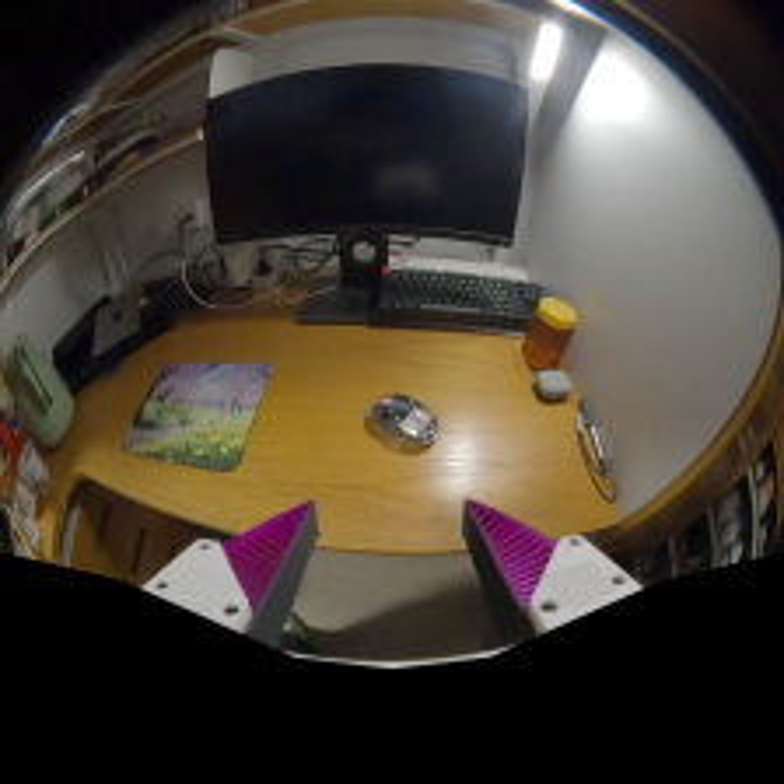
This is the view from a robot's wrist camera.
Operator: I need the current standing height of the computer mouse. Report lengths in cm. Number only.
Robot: 2.9
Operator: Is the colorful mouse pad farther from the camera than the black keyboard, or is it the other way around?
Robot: black keyboard
